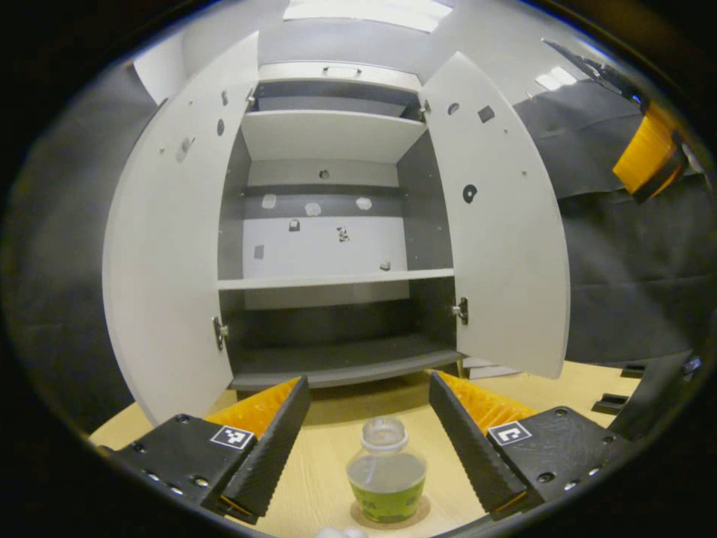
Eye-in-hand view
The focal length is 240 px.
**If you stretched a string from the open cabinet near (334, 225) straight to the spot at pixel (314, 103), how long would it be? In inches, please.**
Somewhere around 17.9 in.

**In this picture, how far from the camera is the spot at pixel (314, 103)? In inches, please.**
It's about 21.9 in away.

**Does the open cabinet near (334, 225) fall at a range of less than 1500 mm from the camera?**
yes

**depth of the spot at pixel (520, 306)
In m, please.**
Estimated at 0.296 m.

